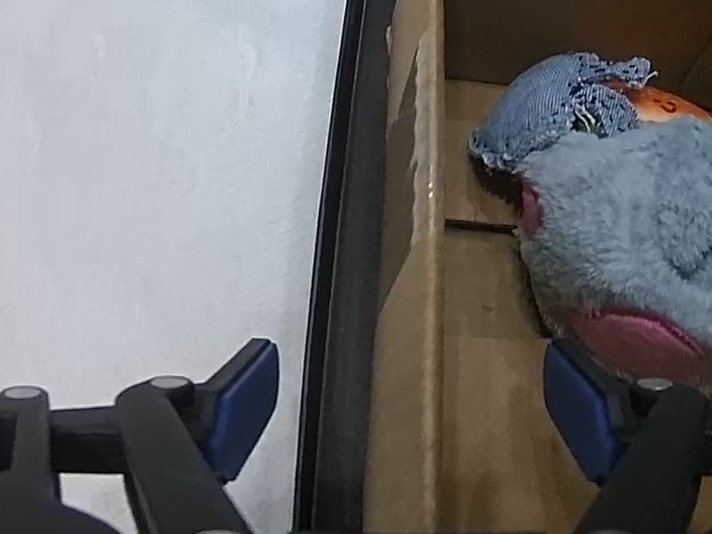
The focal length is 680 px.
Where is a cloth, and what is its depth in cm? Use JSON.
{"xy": [544, 115], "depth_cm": 21.6}
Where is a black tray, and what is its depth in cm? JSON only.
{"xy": [337, 169], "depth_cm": 23.9}
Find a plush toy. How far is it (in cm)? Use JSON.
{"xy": [657, 241], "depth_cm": 17.2}
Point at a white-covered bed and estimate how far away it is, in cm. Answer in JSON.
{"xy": [62, 60], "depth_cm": 27.1}
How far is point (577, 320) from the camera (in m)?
0.189
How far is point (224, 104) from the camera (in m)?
0.265
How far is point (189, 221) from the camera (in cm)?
23.5
